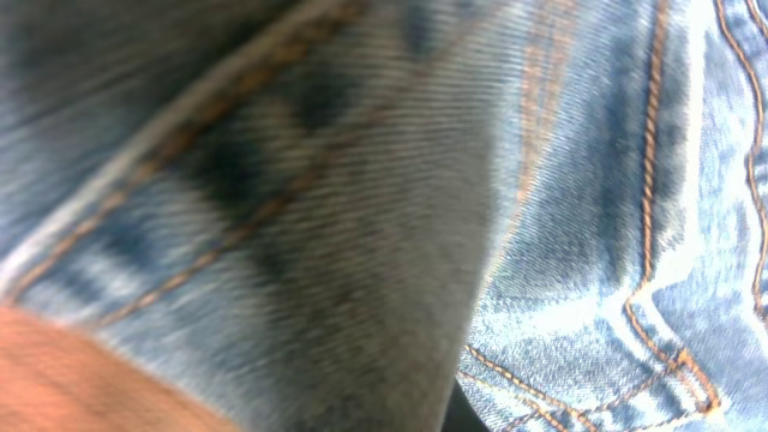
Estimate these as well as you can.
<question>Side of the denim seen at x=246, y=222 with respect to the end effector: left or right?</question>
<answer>left</answer>
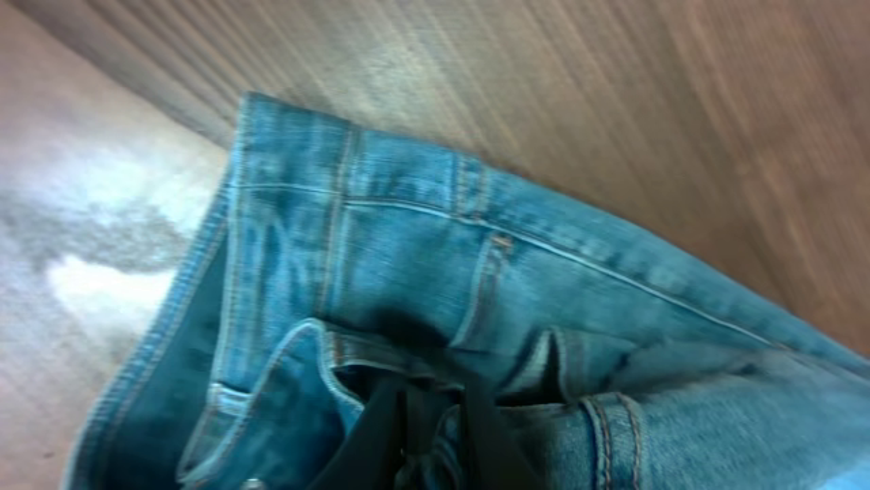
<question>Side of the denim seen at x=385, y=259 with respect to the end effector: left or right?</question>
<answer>left</answer>
